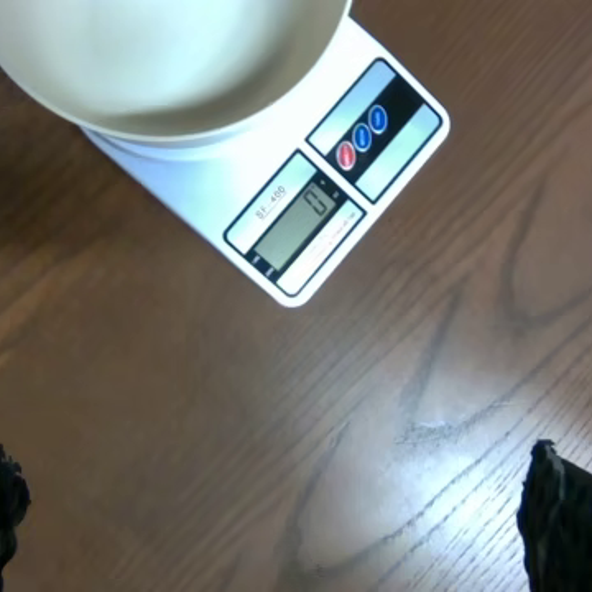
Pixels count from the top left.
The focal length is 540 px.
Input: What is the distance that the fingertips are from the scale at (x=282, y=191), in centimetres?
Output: 22.9 centimetres
